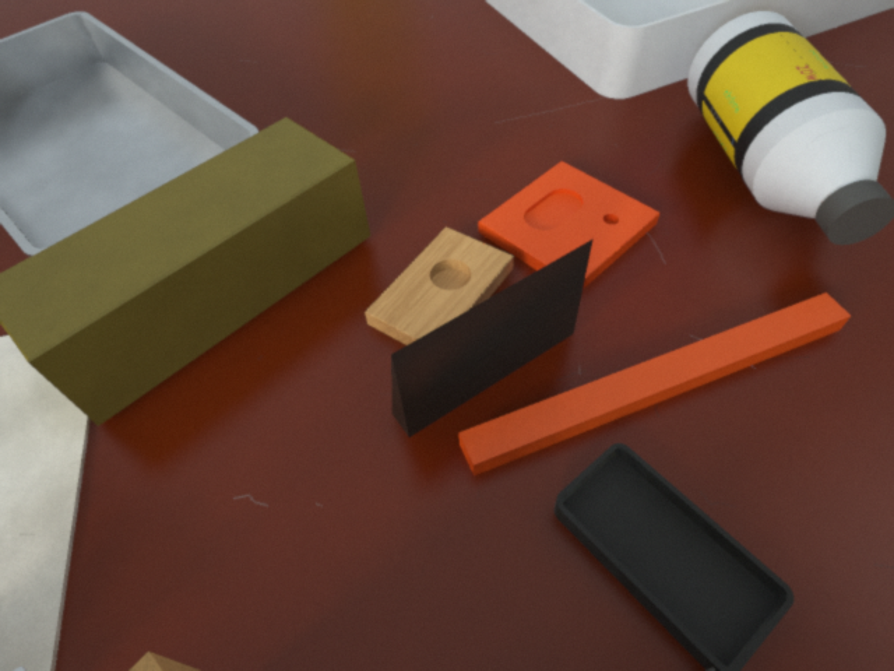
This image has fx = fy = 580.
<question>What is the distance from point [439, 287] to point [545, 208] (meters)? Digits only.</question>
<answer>0.082</answer>
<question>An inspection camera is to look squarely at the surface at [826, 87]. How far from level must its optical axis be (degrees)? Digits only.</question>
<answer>89</answer>
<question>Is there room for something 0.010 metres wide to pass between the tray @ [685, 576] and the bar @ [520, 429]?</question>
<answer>yes</answer>
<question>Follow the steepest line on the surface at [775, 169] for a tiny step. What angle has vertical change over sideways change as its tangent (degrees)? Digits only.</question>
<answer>82</answer>
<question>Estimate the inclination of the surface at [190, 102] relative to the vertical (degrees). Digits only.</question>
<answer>0</answer>
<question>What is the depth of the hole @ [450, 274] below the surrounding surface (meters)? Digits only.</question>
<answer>0.008</answer>
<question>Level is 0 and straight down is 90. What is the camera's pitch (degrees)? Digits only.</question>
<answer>53</answer>
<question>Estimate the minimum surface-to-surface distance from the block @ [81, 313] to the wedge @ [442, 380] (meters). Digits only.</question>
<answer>0.093</answer>
